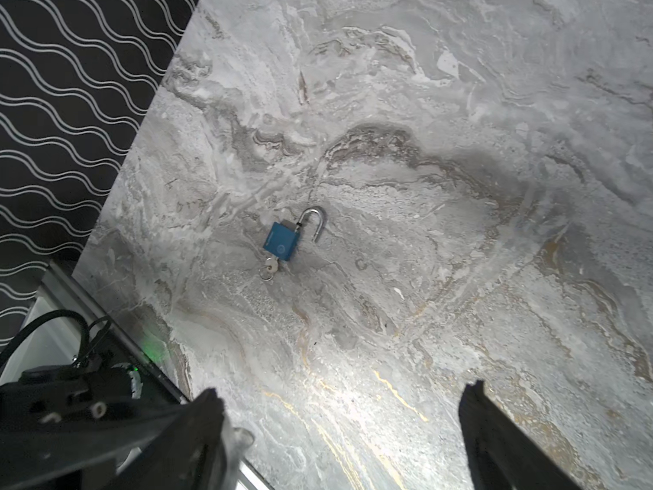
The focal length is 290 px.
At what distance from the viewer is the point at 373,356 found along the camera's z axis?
30.3 centimetres

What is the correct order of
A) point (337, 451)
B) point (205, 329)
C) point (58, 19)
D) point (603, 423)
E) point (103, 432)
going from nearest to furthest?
point (103, 432) < point (603, 423) < point (337, 451) < point (205, 329) < point (58, 19)

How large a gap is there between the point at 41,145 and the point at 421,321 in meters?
0.621

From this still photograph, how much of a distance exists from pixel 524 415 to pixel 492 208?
176mm

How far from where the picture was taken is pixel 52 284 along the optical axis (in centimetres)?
54.1

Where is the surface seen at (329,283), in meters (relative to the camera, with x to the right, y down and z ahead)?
(0.004, 0.041, 0.336)

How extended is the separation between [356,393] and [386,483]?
7.9cm

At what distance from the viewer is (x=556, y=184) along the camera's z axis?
259mm

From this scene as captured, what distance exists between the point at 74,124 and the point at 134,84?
4.74 inches

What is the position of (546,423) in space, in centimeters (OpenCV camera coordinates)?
(18.6, 14.1, 23.8)

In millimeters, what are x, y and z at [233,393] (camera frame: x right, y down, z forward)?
(-113, 169, 364)

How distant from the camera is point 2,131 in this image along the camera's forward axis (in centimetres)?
44.3

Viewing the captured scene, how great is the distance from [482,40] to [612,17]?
11.3cm

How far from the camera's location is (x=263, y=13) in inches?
17.59

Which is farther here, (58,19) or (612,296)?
(58,19)

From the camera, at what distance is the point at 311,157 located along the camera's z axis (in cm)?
37.2

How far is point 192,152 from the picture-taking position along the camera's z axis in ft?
1.509

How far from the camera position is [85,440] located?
0.110m

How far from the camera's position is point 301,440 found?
12.63 inches

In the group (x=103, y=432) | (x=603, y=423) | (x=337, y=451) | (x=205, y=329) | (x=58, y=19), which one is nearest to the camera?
(x=103, y=432)

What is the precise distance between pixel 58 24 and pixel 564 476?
685 mm

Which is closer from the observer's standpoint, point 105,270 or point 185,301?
point 185,301

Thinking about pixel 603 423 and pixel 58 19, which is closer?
pixel 603 423
